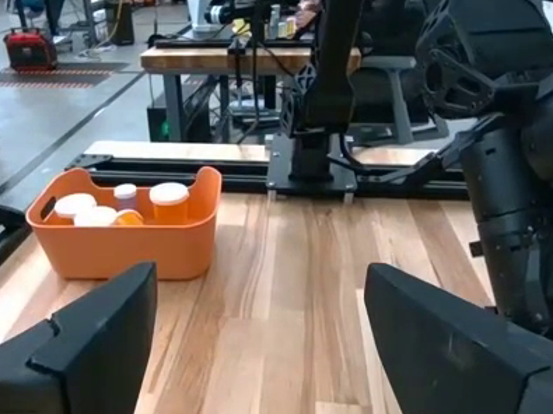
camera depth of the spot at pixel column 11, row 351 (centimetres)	6.0
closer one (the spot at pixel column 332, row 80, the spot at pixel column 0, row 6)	spot at pixel column 332, row 80
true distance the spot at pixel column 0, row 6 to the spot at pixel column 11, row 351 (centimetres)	699.9
